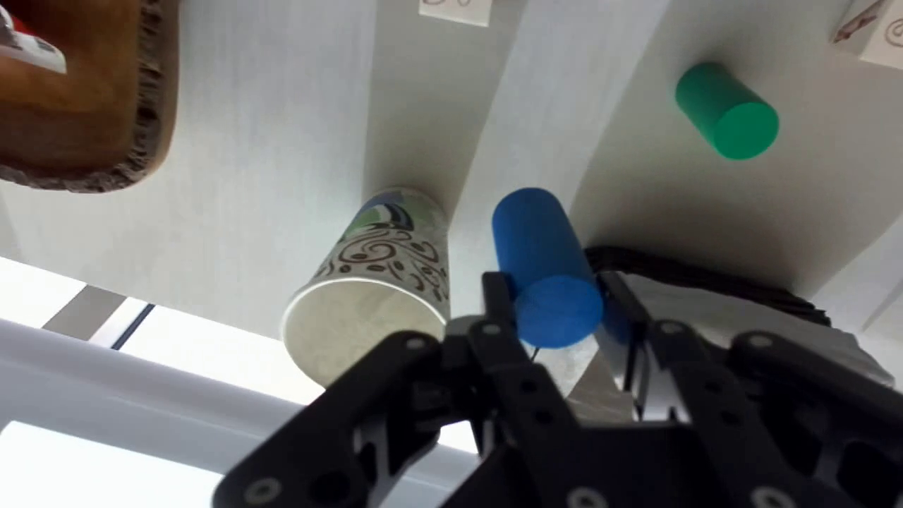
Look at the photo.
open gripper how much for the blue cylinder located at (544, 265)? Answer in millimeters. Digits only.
25
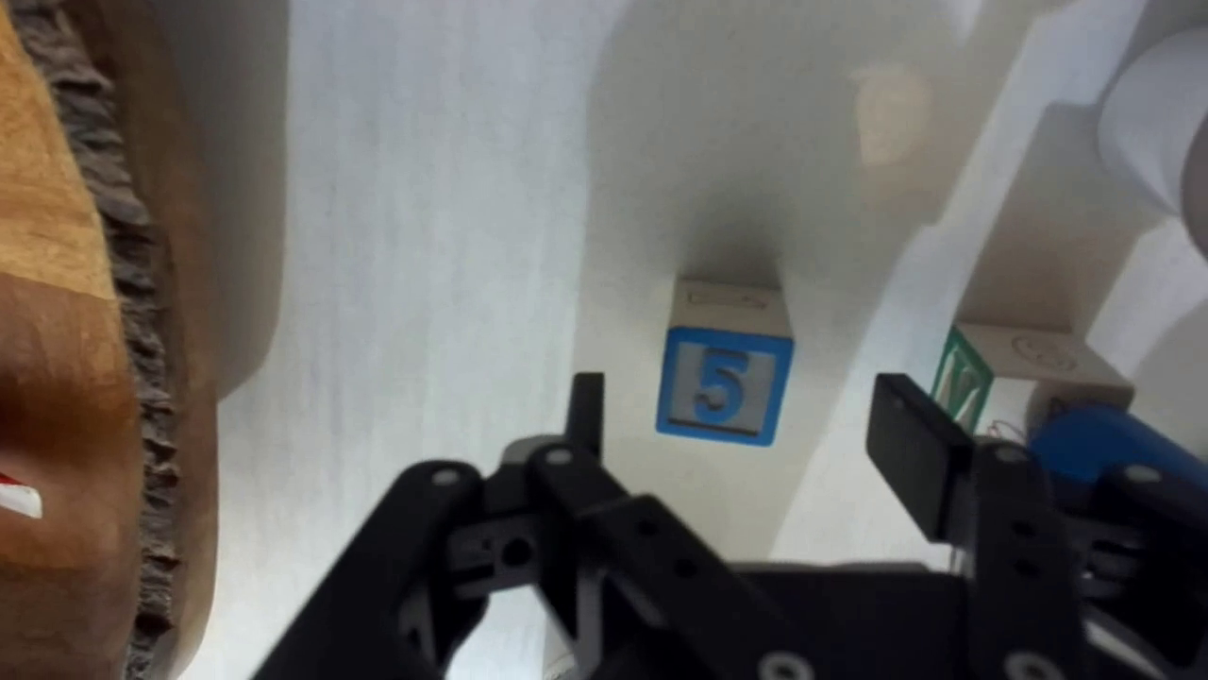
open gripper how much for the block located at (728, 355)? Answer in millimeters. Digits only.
28
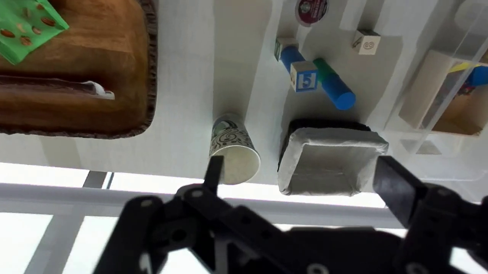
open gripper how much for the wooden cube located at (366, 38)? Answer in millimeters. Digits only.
38
